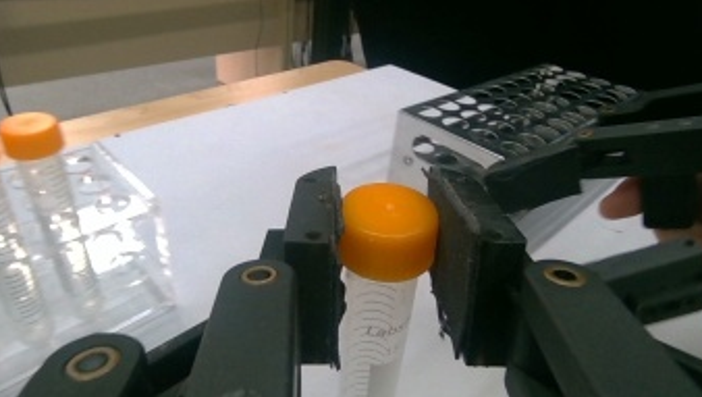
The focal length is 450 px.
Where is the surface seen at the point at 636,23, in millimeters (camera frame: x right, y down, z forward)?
(559, -342, 898)

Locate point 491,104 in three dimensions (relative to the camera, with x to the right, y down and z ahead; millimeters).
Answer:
(112, -75, 367)

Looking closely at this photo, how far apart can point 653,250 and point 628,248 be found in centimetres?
25.3

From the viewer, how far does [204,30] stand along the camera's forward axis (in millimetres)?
1608

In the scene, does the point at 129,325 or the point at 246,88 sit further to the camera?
the point at 246,88

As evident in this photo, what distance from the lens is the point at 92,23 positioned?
1.36 metres

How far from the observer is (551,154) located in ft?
0.62

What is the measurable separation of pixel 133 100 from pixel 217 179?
1975 millimetres

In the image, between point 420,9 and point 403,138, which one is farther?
point 420,9

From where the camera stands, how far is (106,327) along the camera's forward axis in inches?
9.32

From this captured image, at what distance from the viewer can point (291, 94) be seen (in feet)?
1.76

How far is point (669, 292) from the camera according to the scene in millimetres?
128

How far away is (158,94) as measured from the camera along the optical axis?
2.14 metres

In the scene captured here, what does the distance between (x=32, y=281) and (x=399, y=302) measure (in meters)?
0.18

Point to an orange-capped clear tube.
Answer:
(389, 231)

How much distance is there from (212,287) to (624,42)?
988mm

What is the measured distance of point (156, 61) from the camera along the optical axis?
1551 millimetres
